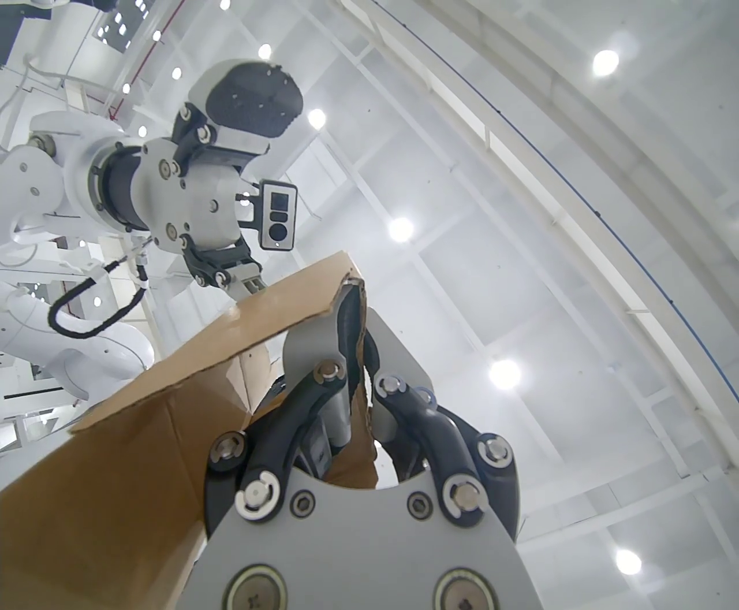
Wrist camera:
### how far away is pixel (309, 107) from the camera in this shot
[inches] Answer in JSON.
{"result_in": 317.7}

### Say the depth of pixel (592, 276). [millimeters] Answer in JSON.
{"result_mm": 5287}

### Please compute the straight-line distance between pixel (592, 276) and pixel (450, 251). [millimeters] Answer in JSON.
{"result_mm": 3186}

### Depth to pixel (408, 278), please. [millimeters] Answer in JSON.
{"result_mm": 7929}

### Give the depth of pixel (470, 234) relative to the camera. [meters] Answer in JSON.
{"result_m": 7.139}

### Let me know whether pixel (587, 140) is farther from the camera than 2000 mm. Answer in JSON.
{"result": true}

